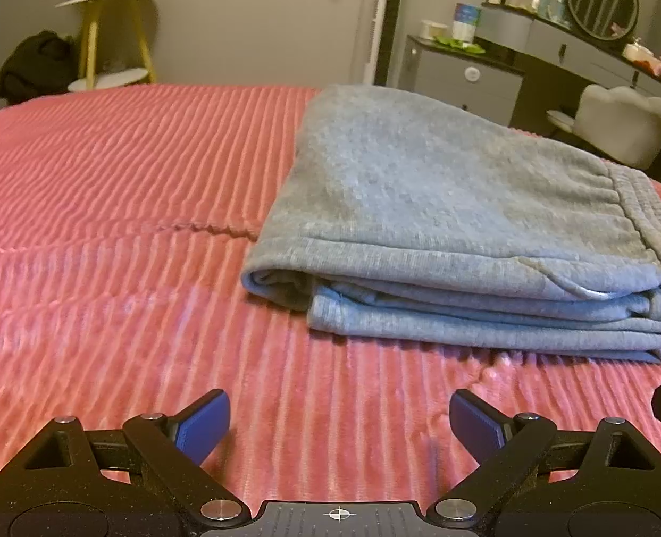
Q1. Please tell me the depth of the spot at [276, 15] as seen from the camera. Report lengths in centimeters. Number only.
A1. 168.0

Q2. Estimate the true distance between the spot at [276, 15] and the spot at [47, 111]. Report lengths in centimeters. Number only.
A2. 155.5

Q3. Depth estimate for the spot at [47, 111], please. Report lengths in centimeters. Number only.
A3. 50.5

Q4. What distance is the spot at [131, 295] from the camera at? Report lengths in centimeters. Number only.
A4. 22.6

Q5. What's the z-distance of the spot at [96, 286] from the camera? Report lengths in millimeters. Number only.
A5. 229

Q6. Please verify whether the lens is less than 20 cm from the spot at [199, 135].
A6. nope

